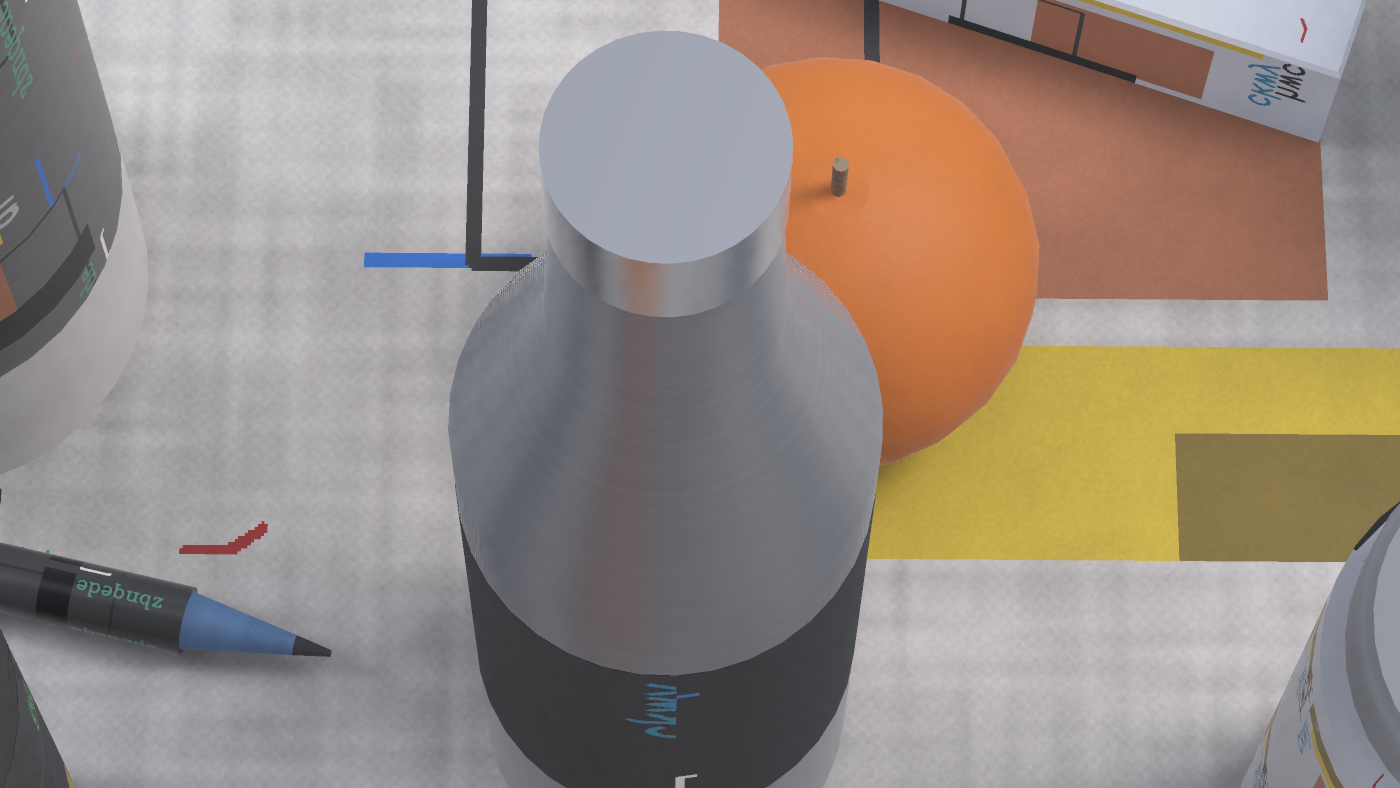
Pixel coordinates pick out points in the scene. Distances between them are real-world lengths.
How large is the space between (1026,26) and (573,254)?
26.1cm

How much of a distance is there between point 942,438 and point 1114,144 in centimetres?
7.8

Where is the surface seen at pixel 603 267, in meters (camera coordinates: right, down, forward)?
(-0.011, -0.015, 0.514)

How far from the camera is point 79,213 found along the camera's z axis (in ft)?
2.258

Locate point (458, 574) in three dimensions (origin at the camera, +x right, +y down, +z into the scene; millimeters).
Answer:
(-41, 31, 737)

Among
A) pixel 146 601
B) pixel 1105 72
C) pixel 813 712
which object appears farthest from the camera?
pixel 1105 72

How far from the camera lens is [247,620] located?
0.725 meters

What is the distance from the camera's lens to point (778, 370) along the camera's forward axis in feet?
1.844

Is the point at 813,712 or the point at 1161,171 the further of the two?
the point at 1161,171

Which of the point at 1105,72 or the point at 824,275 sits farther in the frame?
the point at 1105,72

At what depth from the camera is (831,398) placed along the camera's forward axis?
1.902 feet

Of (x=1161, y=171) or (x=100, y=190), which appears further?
(x=1161, y=171)

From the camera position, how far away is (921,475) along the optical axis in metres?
0.744

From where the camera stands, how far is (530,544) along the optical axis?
58.7cm

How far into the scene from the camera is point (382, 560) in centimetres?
73.8

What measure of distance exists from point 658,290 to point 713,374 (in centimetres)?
3.1

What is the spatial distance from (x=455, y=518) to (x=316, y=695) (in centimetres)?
3.9

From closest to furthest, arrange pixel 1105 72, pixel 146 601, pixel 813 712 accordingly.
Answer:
pixel 813 712
pixel 146 601
pixel 1105 72

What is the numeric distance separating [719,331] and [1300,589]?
23.0 centimetres

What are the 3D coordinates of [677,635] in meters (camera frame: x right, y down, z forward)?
(-0.003, 0.033, 0.594)

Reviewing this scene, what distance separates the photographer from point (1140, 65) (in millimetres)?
762

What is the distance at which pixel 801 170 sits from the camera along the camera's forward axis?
69.5cm

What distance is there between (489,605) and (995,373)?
4.75 inches
